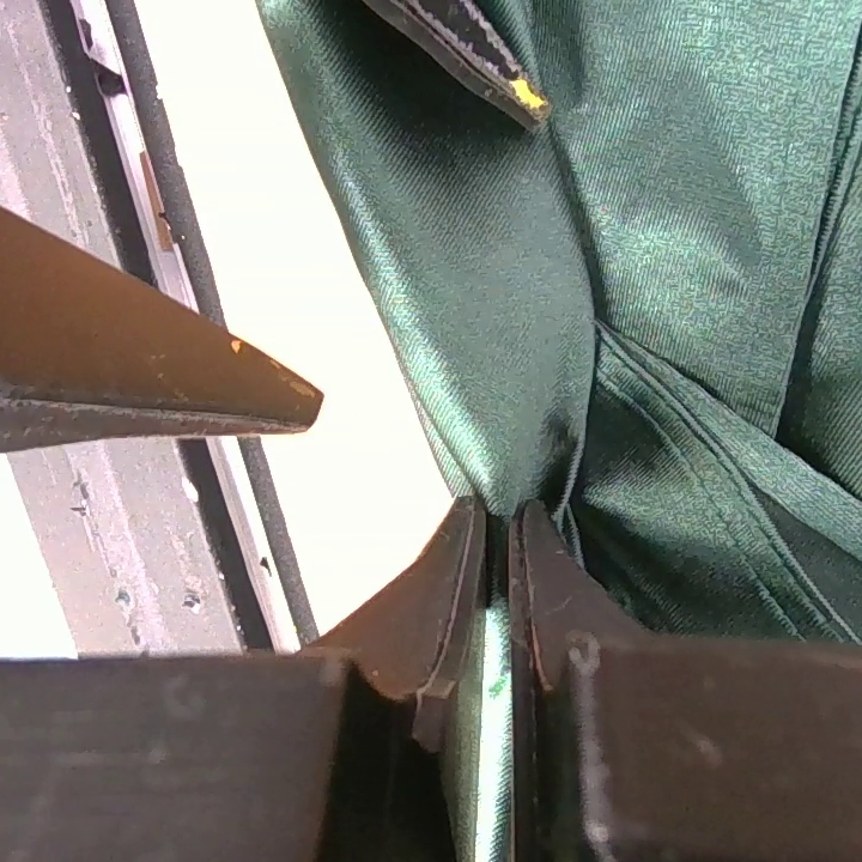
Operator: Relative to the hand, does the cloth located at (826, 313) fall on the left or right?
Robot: Right, no doubt.
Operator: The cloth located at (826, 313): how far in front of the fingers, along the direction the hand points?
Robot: 6 millimeters or so.
